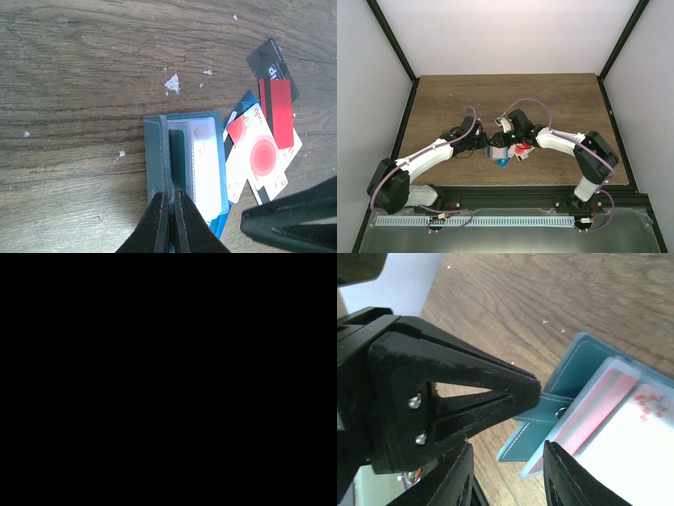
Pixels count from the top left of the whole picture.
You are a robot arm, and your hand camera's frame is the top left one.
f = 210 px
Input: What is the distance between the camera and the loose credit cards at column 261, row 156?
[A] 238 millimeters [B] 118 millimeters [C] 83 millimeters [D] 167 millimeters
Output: [A]
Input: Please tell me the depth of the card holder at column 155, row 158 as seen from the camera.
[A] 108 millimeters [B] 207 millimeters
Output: [A]
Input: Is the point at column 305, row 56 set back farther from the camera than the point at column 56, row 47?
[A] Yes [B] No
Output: [A]
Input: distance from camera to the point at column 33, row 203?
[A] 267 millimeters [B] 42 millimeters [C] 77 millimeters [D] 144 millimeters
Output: [D]
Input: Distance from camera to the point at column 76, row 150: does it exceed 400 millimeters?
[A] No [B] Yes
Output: [A]
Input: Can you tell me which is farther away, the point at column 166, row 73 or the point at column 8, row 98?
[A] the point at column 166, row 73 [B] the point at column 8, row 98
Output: [A]
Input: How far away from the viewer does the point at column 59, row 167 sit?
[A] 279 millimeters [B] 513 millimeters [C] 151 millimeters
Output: [C]
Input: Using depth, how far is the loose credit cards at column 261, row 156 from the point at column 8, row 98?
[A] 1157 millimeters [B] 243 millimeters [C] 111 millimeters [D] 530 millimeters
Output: [B]
